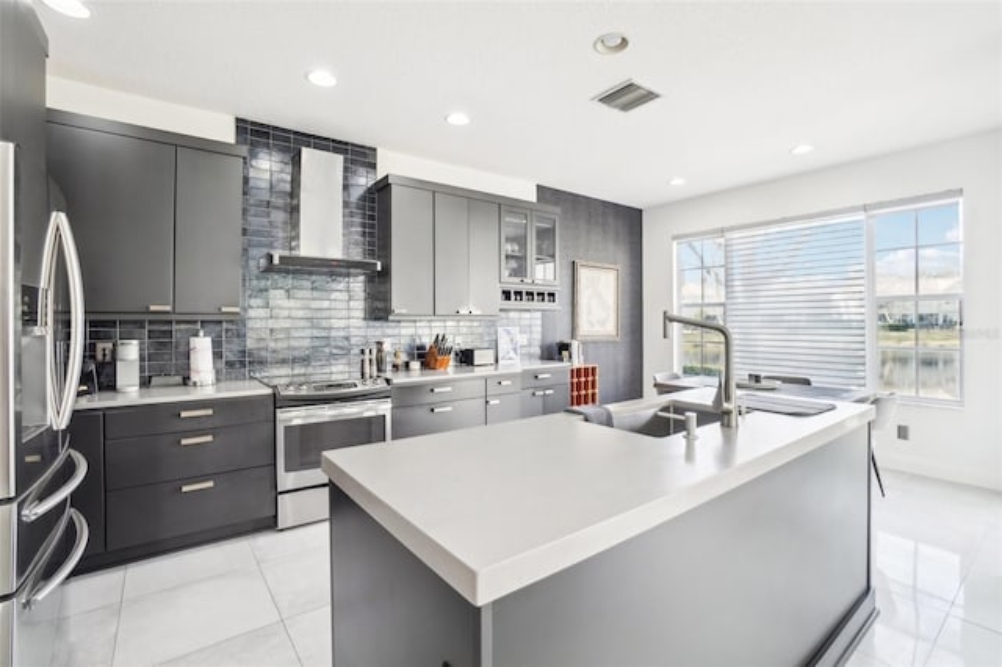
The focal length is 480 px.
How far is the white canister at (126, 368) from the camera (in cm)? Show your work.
Endpoints: (127, 339), (127, 392)
Physical span ≈ 30.7 cm
Apparent span = 392 − 339 = 53 px
Depth = focal length × physical span ÷ apparent span = 480 × 30.7 ÷ 53 = 278.0 cm
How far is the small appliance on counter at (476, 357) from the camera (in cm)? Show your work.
Endpoints: (458, 356), (495, 356)
Physical span ≈ 33.1 cm
Apparent span = 495 − 458 = 37 px
Depth = focal length × physical span ÷ apparent span = 480 × 33.1 ÷ 37 = 429.4 cm
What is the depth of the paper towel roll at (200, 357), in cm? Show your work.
Endpoints: (201, 329), (202, 387)
Physical span ≈ 36.0 cm
Apparent span = √((202 − 201)² + (387 − 329)²) = 58 px
Depth = focal length × physical span ÷ apparent span = 480 × 36.0 ÷ 58 = 297.9 cm
